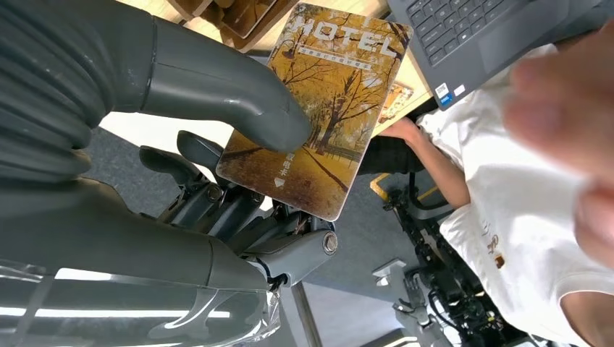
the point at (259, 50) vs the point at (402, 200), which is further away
the point at (402, 200)

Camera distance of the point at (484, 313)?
about 204 centimetres

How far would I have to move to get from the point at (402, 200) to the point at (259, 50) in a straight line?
about 231 centimetres

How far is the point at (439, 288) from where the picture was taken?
about 214 centimetres

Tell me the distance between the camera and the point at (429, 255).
about 227 centimetres

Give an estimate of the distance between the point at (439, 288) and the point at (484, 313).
about 30 centimetres

